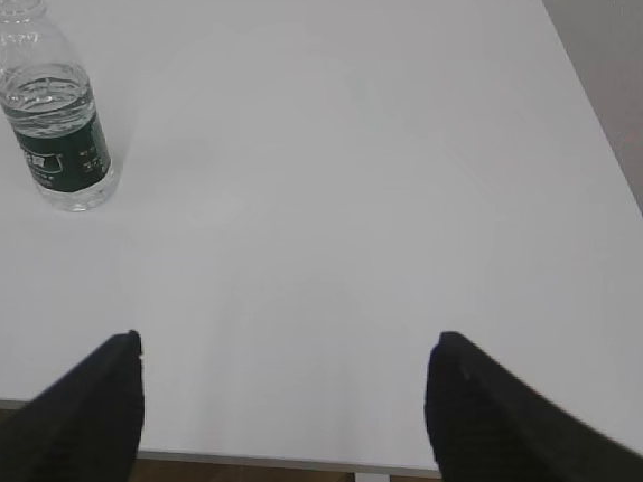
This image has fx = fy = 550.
Prompt: How much approach distance remains between the fingertips and the green label? Roughly is fine.
Response: approximately 285 millimetres

Prompt: quick check: the bottle left or right of the tool tip
Response: left

Prompt: need to line the fingers up with the green label, which way, left or right?
Response: left

Prompt: Along the approach direction, how far must the gripper still advance to reach the bottle? Roughly is fine.
Response: approximately 269 millimetres

Prompt: Which way in the onboard image, up or down, gets the tool pointing at the bottle?
Response: up

